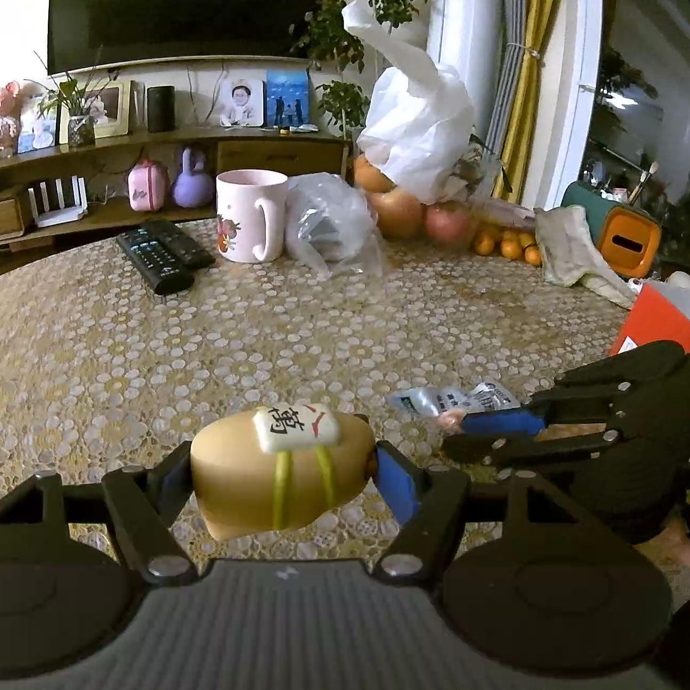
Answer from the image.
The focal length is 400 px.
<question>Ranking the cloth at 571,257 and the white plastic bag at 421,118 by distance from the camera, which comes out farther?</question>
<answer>The cloth, by depth.</answer>
